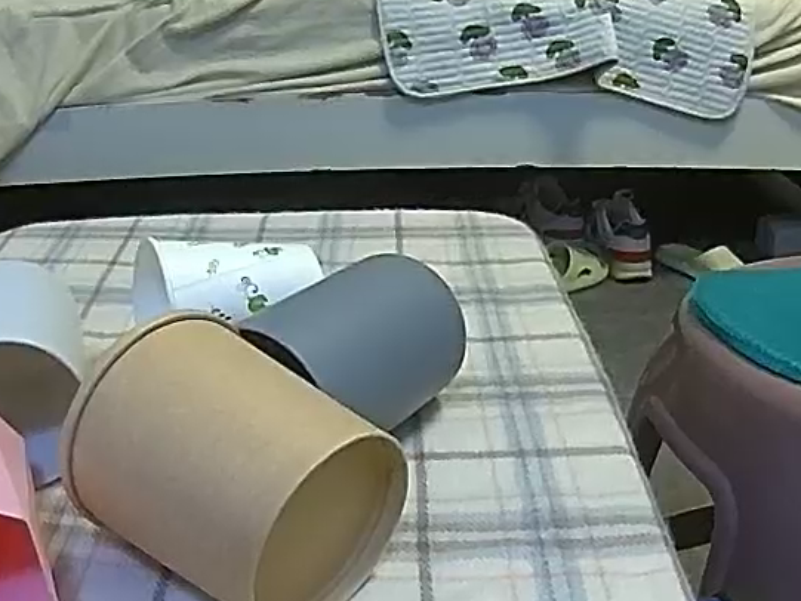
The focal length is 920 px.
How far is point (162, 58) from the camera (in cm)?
153.0
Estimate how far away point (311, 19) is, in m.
1.51
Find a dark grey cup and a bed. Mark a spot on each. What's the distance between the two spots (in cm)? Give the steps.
Dark grey cup: at (359, 330), depth ≈ 35.6 cm
Bed: at (363, 52), depth ≈ 151.4 cm
Difference in the image plane ≈ 46.8 cm
Depth difference = 151.4 − 35.6 = 115.8 cm
Distance = √(difference in the image plane² + depth difference²) = √(46.8² + 115.8²) = 124.9 cm
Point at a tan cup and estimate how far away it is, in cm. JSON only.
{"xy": [234, 474], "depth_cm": 26.9}
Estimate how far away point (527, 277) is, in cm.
53.9
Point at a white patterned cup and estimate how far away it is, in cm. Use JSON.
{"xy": [228, 276], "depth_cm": 42.6}
